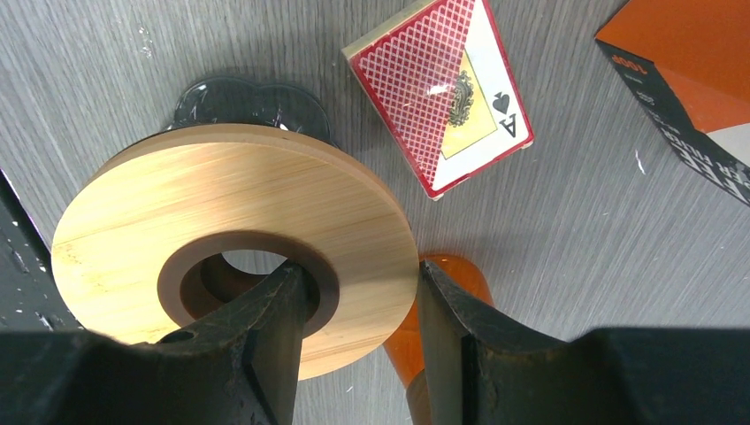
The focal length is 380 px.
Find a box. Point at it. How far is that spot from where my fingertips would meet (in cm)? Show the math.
Where the fingertips would meet: at (362, 263), depth ~ 14.9 cm
Box: at (428, 61), depth ~ 17.4 cm
Ahead = object depth - fingertip depth = 17.4 - 14.9 = 2.5 cm
Right of the fingertips ~ 2.9 cm
Down from the fingertips ~ -8.9 cm
Distance = sqrt(ahead**2 + right**2 + down**2) = sqrt(2.5**2 + 2.9**2 + (-8.9)**2) = 9.7 cm
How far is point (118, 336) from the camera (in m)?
0.137
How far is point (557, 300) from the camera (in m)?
0.332
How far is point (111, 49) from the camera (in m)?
0.167
